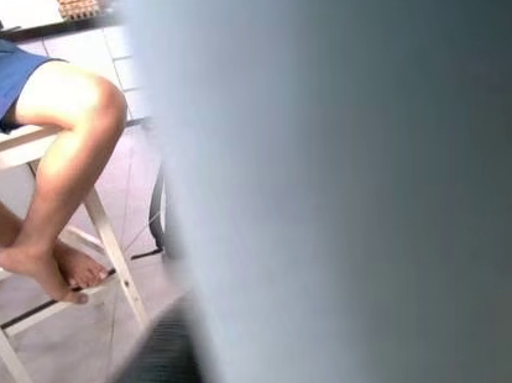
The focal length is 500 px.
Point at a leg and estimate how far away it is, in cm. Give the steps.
Location: (62, 95)
Opposite edges: (29, 275), (78, 69)
Apparent span = sqrt((78 - 29)^2 + (275 - 69)^2) = 212 px
Physical span: about 43.1 cm
Depth = focal length * physical span / apparent span = 500 * 43.1 / 212 = 101.7 cm
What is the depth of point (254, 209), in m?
0.056
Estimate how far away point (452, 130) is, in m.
0.049
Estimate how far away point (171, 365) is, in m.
0.066
